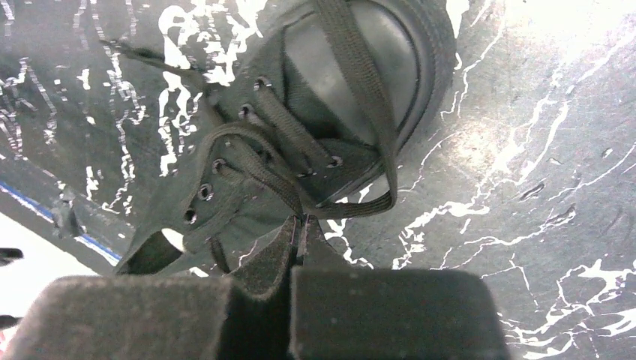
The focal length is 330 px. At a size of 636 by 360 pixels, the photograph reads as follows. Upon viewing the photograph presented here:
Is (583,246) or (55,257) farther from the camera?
(55,257)

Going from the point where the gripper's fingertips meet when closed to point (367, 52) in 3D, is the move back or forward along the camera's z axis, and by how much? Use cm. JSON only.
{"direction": "back", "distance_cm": 3.7}

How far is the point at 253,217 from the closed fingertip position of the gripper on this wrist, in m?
0.039

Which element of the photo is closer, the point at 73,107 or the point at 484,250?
the point at 484,250

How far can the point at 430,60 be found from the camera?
0.115 metres

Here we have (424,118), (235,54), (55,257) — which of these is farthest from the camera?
(55,257)

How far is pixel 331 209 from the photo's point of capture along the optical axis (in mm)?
169

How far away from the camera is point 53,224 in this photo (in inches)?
14.24

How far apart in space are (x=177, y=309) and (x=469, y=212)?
18.4 centimetres

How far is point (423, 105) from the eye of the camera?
125 mm

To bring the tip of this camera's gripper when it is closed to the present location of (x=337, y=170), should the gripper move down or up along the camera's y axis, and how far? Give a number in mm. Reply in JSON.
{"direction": "up", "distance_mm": 24}

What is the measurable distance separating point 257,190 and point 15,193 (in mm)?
363

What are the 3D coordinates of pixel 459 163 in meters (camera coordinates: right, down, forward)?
(0.075, -0.011, 0.174)

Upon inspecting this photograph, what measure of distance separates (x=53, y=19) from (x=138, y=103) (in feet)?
0.244

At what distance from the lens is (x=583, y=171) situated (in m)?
0.155

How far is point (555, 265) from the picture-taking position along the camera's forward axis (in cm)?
18.4

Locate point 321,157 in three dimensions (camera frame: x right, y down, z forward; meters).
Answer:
(0.001, -0.012, 0.147)

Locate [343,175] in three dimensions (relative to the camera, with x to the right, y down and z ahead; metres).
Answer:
(0.012, -0.004, 0.157)

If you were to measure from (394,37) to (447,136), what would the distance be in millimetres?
74

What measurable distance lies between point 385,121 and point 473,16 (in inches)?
2.57

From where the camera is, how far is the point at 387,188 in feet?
0.644

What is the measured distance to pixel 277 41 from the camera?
0.435 ft

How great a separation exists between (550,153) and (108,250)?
0.405 metres

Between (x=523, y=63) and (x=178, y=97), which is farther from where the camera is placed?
(x=178, y=97)

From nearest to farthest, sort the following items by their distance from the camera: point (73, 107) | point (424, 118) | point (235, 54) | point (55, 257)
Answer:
point (424, 118), point (235, 54), point (73, 107), point (55, 257)

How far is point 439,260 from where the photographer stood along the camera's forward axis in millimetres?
210

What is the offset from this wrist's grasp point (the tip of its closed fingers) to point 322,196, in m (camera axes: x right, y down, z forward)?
(0.010, -0.011, 0.018)
